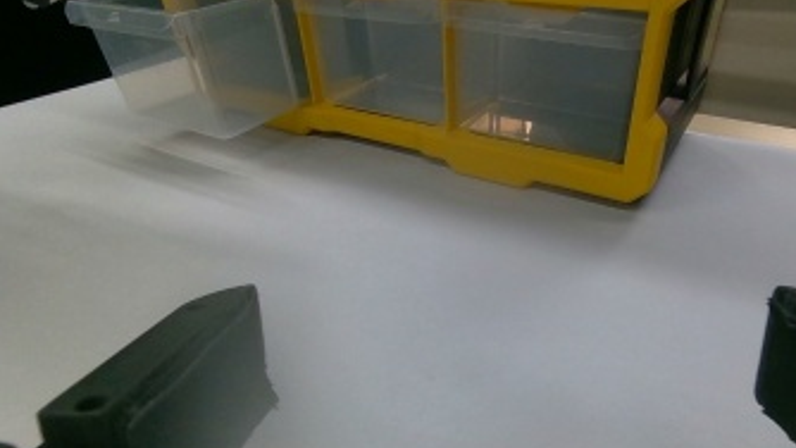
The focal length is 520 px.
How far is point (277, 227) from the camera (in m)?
0.30
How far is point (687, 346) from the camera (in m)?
0.22
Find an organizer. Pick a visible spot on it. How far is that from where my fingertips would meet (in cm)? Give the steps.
Where the fingertips would meet: pixel (505, 299), depth ≈ 11.2 cm
Organizer: pixel (532, 82), depth ≈ 30.3 cm
Forward = object depth − fingertip depth = 30.3 − 11.2 = 19.1 cm
Right of the fingertips ≈ 3.1 cm
Down from the fingertips ≈ -11.6 cm
Distance = √(forward² + right² + down²) = √(19.1² + 3.1² + (-11.6)²) = 22.6 cm
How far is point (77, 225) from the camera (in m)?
0.31
